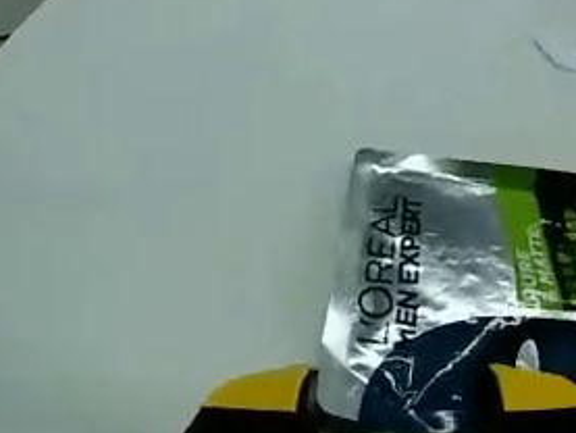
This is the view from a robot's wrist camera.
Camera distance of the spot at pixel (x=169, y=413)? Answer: ~12.6 cm
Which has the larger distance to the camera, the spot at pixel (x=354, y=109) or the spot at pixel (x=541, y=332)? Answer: the spot at pixel (x=354, y=109)
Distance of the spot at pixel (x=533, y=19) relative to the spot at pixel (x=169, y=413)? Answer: ~37.8 cm
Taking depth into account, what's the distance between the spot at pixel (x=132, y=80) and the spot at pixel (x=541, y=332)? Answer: ~25.4 cm
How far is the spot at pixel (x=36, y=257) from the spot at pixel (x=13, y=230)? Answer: ~2.5 cm
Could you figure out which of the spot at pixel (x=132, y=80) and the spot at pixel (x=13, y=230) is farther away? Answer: the spot at pixel (x=132, y=80)
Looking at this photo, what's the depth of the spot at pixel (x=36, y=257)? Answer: ~16.8 cm
